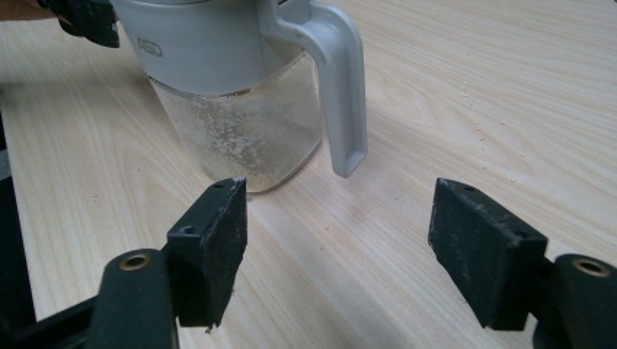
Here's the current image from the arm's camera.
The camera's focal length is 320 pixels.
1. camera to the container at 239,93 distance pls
13.3 cm
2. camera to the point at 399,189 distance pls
17.5 cm
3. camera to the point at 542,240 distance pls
6.5 cm
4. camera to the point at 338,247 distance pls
15.5 cm
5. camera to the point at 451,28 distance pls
29.3 cm
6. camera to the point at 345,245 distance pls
15.6 cm
